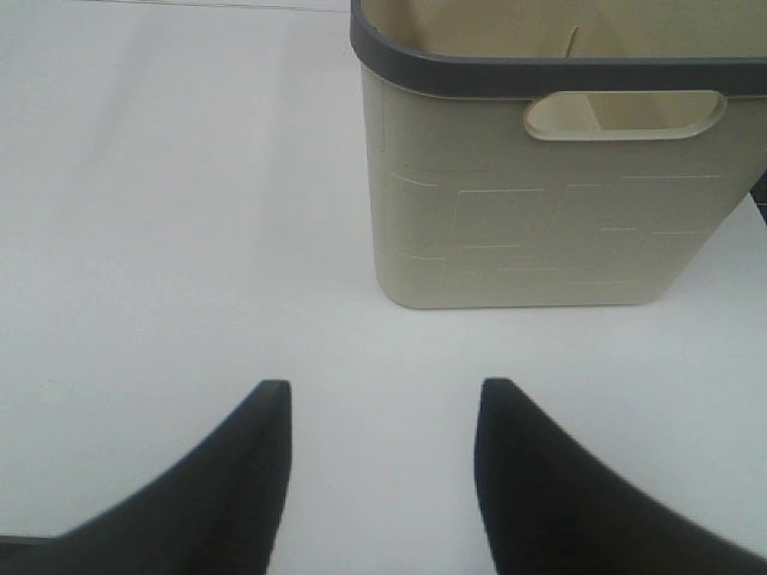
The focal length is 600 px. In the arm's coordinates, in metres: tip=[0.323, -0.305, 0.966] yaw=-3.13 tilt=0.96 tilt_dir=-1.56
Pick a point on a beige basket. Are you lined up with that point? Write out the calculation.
Beige basket: at (539, 241)
Spot straight below the gripper: below the picture
Gap right in the picture ≈ 0.090 m
Gap up in the picture ≈ 0.153 m
Picture right, in the arm's axes = (cos(yaw), sin(yaw)) = (cos(-3.13), sin(-3.13)) = (-1.000, -0.012)
Picture up, in the arm's axes = (-sin(yaw), cos(yaw)) = (0.012, -1.000)
Move = gap right × picture right + gap up × picture up = 0.090 × (-1.000, -0.012) + 0.153 × (0.012, -1.000) = (-0.088, -0.154) m
New position = tip + move = (0.323, -0.305) + (-0.088, -0.154) = (0.235, -0.459) m
Distance to move = √((-0.088)² + (-0.154)²) = 0.177 m
Lined up (within 0.02 m)? 0.177 ≥ 0.02, so no
